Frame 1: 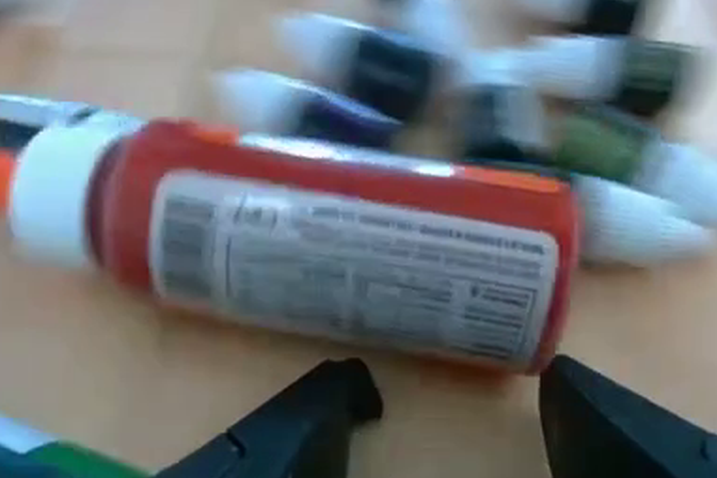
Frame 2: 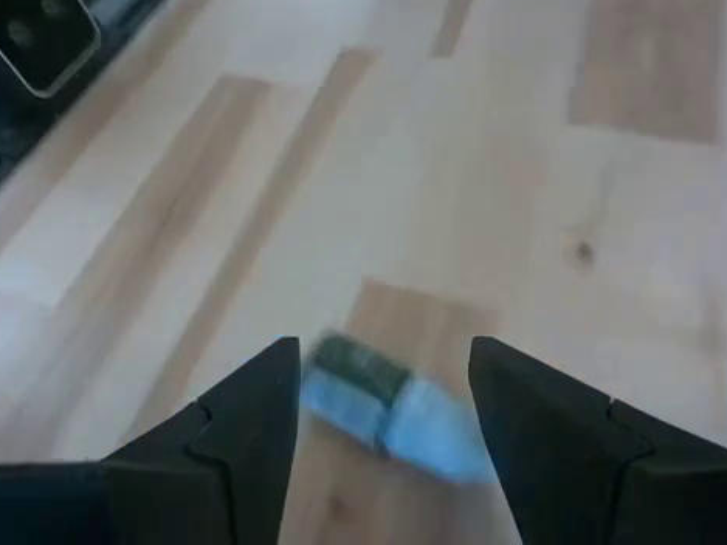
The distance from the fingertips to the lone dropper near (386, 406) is 0.4 inches.
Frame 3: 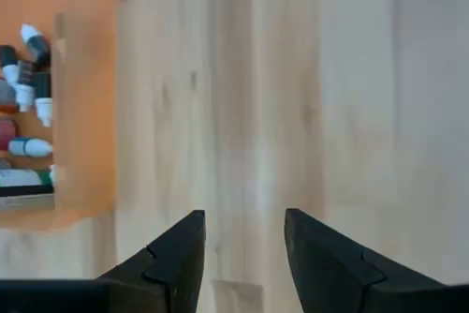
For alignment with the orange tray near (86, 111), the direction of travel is left.
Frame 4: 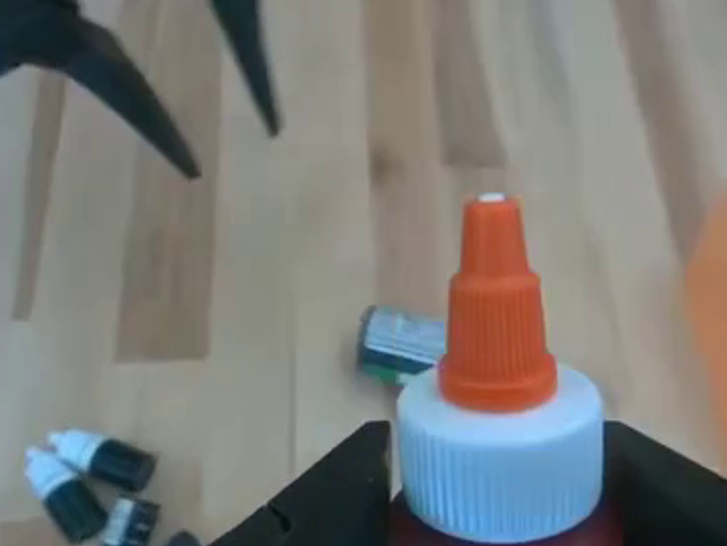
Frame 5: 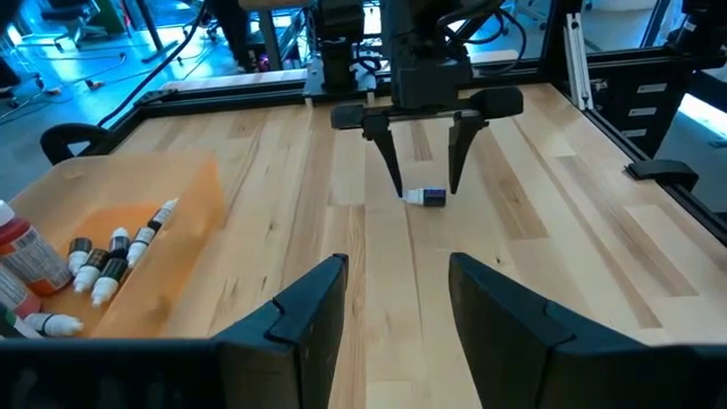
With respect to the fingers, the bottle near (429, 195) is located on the right.
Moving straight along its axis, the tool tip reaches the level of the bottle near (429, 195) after 11.0 inches.
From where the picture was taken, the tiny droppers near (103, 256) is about 14.2 inches away.
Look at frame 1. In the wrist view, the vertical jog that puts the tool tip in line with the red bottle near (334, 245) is 1.1 inches up.
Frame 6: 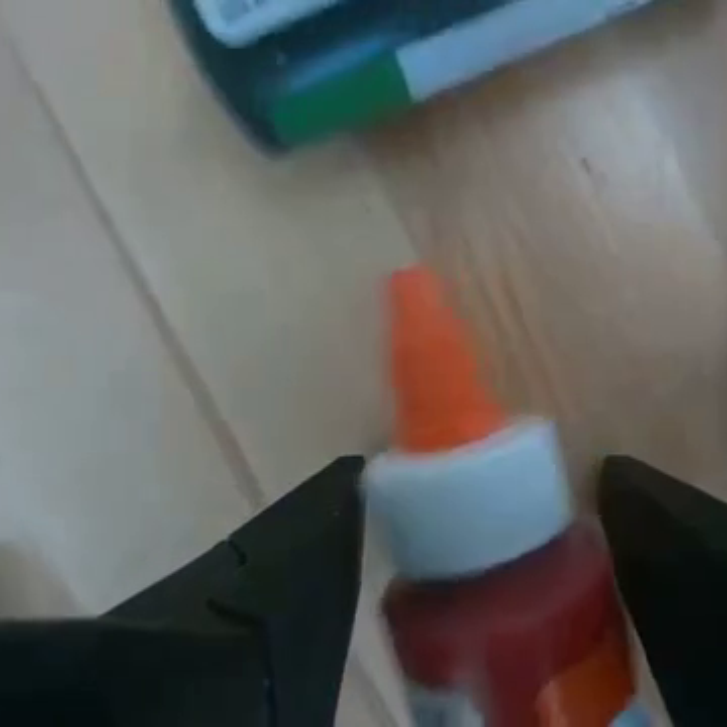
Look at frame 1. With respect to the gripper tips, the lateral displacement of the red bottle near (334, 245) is 0.8 inches left.
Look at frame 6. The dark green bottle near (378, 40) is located 2.6 inches from the end effector's fingertips.
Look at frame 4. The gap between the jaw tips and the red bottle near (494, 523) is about 1.2 inches.
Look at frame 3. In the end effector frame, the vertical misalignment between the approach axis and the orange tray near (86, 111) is 0.8 inches up.
